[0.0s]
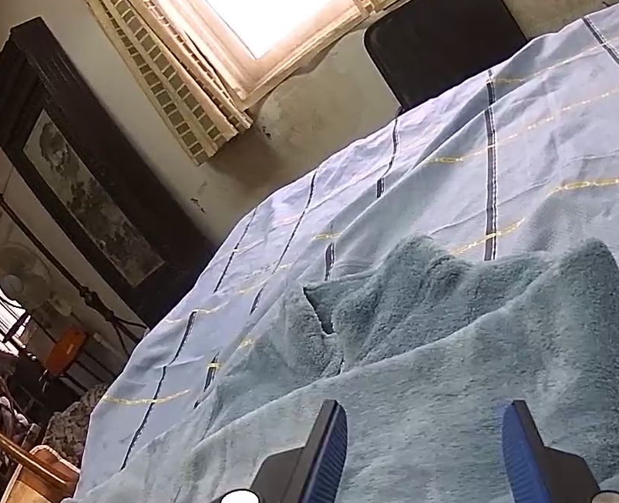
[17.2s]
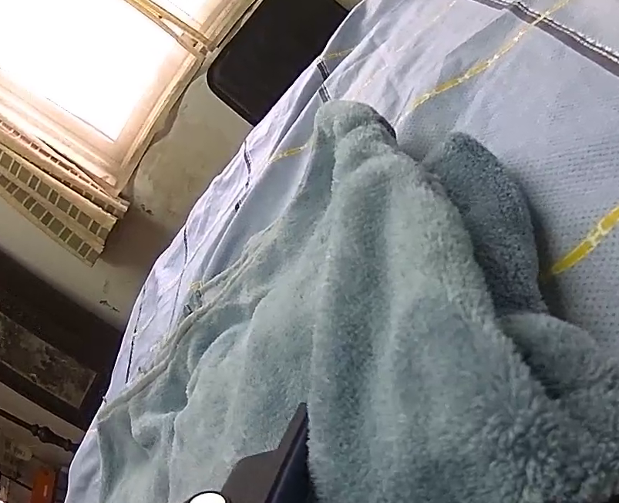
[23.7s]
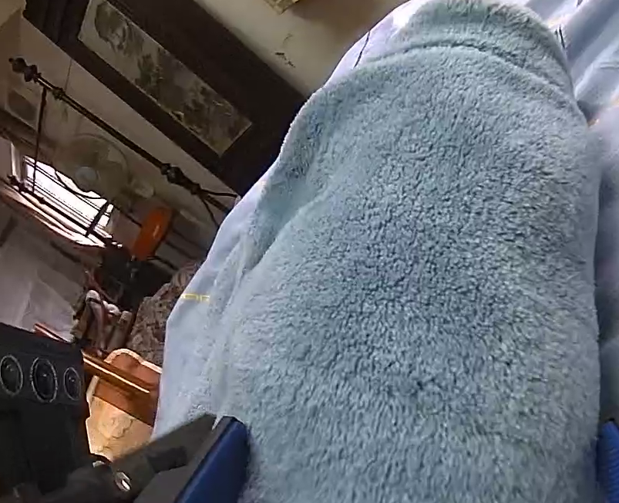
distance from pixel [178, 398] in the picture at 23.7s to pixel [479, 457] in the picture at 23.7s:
0.40m
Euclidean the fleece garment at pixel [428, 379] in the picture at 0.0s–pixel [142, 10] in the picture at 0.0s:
1.56m
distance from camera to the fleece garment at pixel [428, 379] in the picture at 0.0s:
0.23m
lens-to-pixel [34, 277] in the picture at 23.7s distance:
4.03m
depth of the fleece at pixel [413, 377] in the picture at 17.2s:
0.09m
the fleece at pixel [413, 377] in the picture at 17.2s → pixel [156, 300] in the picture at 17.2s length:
0.63m
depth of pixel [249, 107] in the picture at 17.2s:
1.34m
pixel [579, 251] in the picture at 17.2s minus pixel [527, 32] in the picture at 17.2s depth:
-0.10m
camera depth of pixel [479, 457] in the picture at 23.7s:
0.08m
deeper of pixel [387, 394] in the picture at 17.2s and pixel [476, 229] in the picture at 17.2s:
Pixel [476, 229] in the picture at 17.2s
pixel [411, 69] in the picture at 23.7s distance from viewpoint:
0.16m
